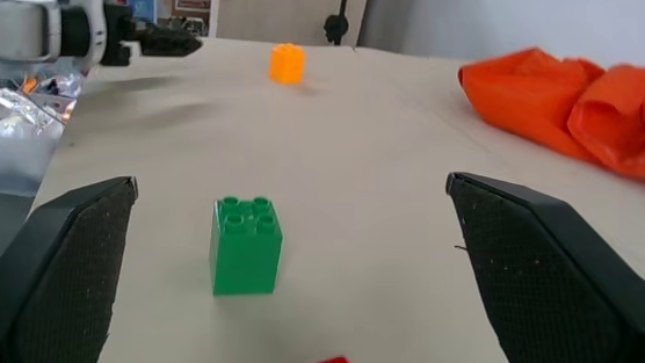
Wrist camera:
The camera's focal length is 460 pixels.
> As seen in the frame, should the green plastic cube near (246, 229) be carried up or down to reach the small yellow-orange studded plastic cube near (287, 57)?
Up.
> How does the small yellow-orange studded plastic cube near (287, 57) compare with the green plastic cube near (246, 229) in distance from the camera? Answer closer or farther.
Farther.
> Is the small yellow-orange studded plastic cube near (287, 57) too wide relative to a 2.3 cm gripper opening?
Yes.
